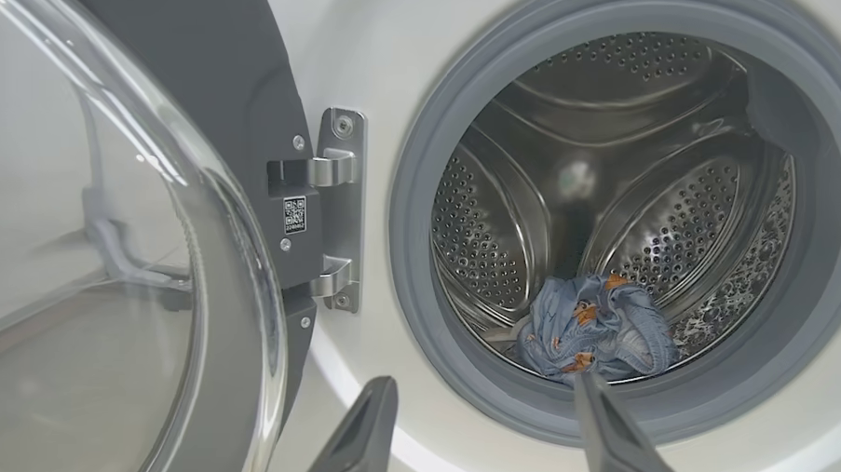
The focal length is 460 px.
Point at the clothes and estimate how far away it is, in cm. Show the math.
Location: (594, 325)
Endpoints: (515, 337), (665, 318)
Size in the image = √((665 − 515)² + (337 − 318)²) = 151 px
True size ≈ 13.0 cm
Depth = focal length × true size / size in the image = 460 × 13.0 / 151 = 39.6 cm
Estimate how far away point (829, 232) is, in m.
0.265
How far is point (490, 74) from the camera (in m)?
0.209
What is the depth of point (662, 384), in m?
0.358
